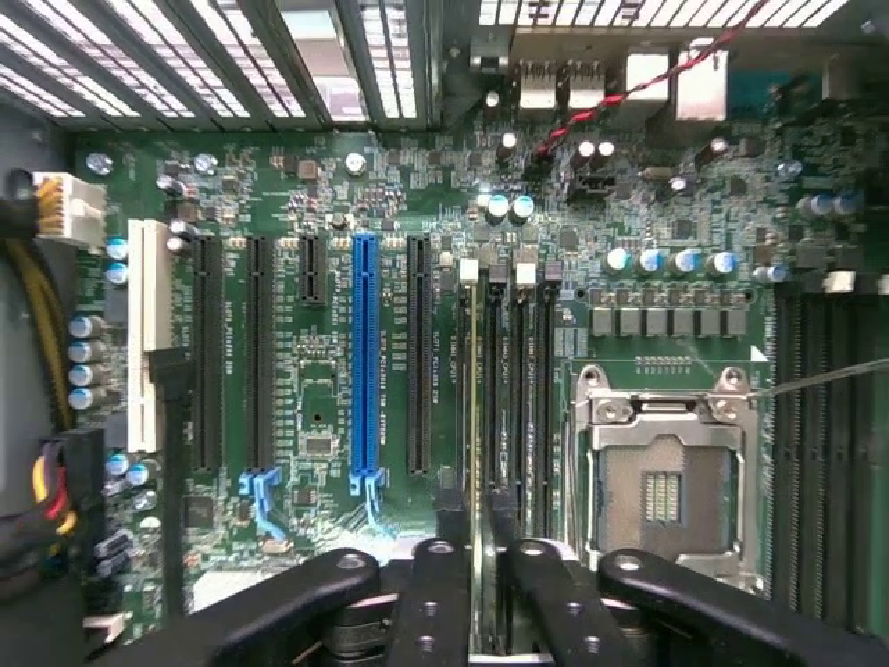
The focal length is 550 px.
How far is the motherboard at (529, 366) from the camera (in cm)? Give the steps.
True size ≈ 27.3 cm
Opposite edges: (75, 386), (781, 355)
Size in pixels = √((781 − 75)² + (386 − 355)²) = 707 px
Depth = focal length × true size / size in pixels = 550 × 27.3 / 707 = 21.2 cm
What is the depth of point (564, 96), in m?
0.201
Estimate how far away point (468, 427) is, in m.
0.212
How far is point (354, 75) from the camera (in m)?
0.169
